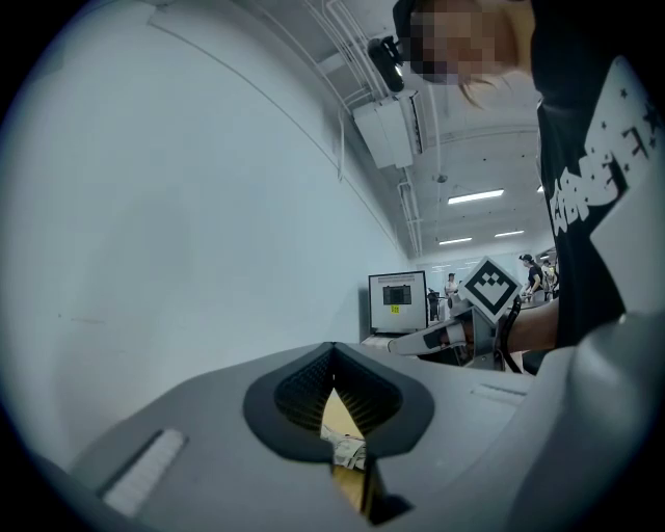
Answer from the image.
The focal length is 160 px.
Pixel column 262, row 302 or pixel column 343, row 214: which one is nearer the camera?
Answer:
pixel column 262, row 302
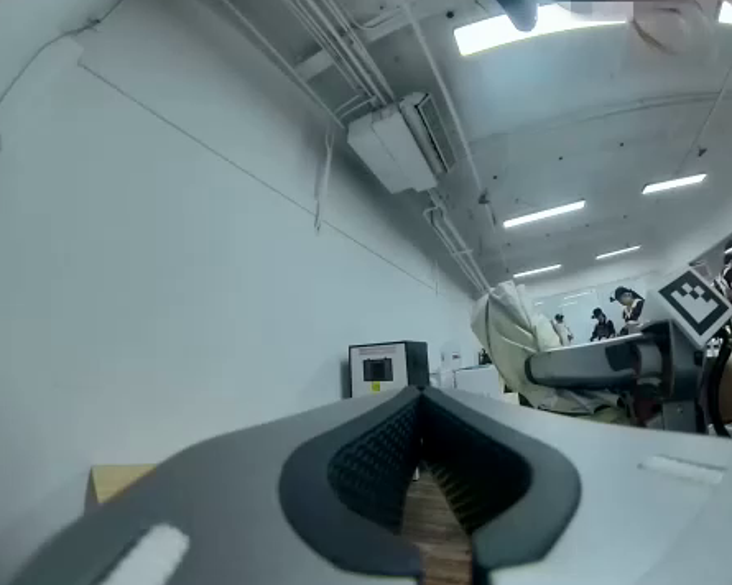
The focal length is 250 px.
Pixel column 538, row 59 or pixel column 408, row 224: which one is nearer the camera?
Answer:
pixel column 538, row 59
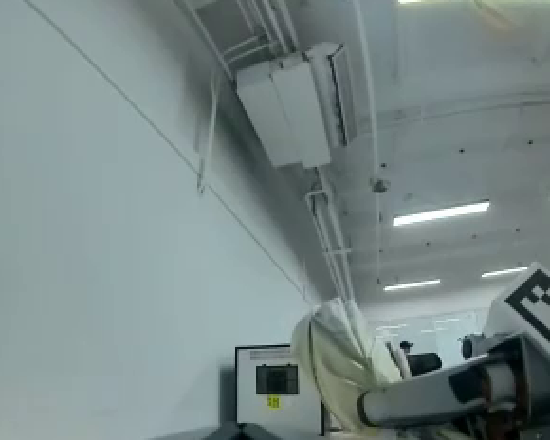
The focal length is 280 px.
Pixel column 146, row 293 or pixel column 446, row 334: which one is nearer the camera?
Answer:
pixel column 146, row 293
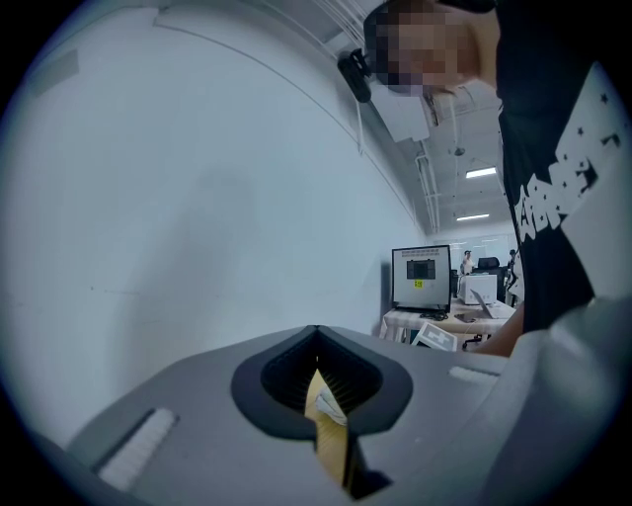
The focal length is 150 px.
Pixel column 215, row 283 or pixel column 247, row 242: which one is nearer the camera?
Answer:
pixel column 215, row 283
